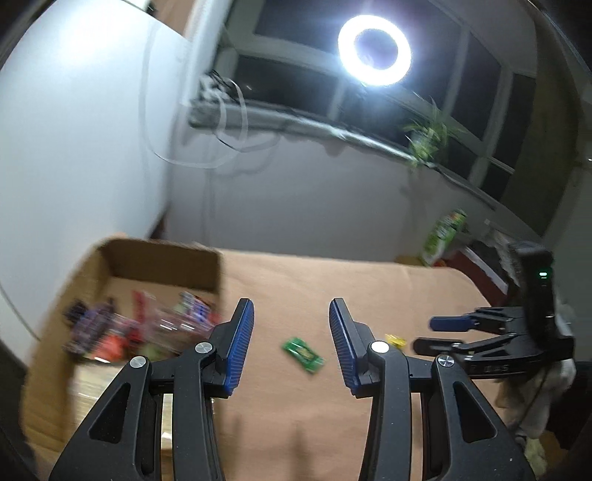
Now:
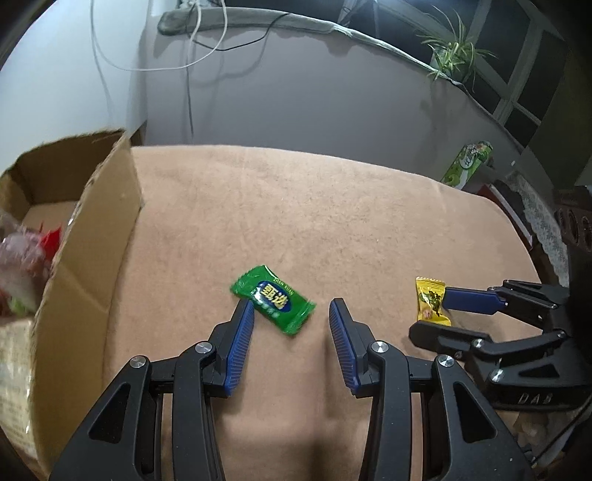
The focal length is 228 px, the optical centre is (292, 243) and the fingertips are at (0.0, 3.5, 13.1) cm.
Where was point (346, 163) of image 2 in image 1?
[340, 265]
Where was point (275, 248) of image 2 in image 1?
[305, 324]
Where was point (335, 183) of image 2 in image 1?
[334, 282]
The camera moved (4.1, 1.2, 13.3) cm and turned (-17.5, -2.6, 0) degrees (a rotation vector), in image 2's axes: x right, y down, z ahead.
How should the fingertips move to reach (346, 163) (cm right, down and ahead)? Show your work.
Match in image 1: (340, 265)
Lens distortion: too large to triangulate
Depth by eye: about 25.1 cm
Right of the camera: about 6.4 cm
Down from the camera: about -9.5 cm
From the fingertips = (right, down, depth) - fingertips = (6.4, -9.5, 25.1) - (0.0, 3.5, 13.1) = (6.4, -13.0, 12.0) cm
Is that point where the fingertips would close? no
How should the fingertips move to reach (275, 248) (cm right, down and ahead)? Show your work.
Match in image 1: (305, 324)
Lens distortion: small
Without the rotation = (305, 324) rotated by (17.5, 2.6, 0) degrees = (314, 251)
Disparity in x = 314 - 275 = 39 px
Pixels from centre = 314 - 292 = 22 px
Depth = (focal length * move right - pixels from centre * move ahead) / disparity = (228 * 4.1 - 22 * 13.3) / 39 = (934.8 - 292.6) / 39 = 642.2 / 39 = 16.5 cm
Right of the camera = (x - centre x) * depth / focal length = (275 - 292) * 16.5 / 228 = -1.2 cm
Down from the camera = (y - centre y) * depth / focal length = (248 - 243) * 16.5 / 228 = 0.4 cm
From the fingertips = (right, down, depth) - fingertips = (-1.2, 0.4, 16.5) - (0.0, 3.5, 13.1) = (-1.2, -3.1, 3.4) cm
Is that point where the fingertips would close? no
